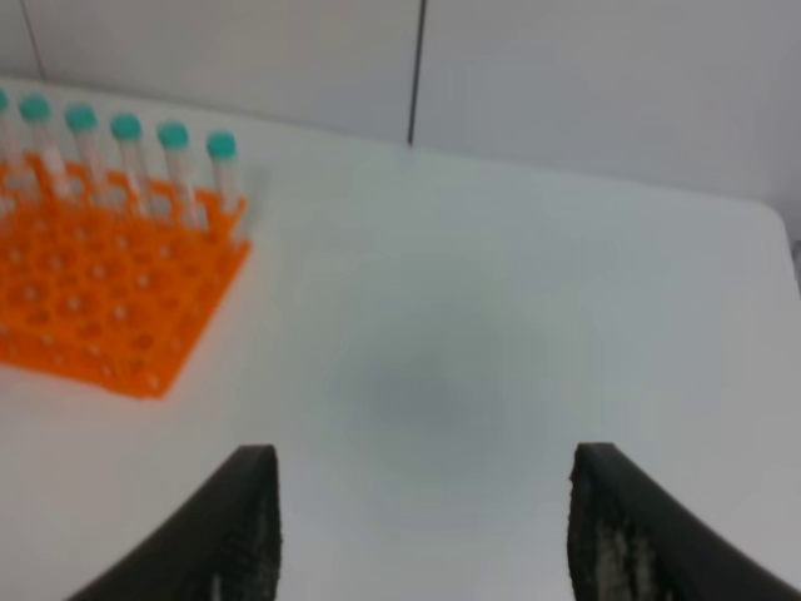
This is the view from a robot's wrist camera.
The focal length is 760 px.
Query: I need to know whether the test tube rack at pixel (100, 301) is less than 18 centimetres from the hand's fingertips.
Result: nope
